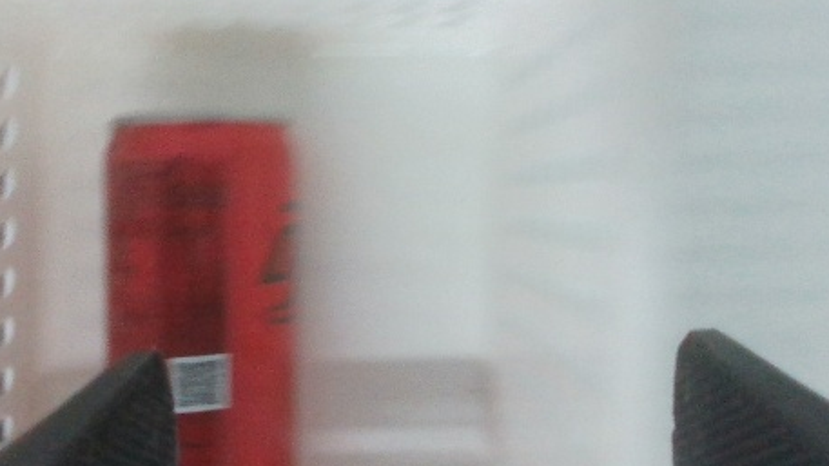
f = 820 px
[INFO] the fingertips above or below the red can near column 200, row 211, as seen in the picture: below
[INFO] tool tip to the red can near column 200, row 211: 11.7 cm
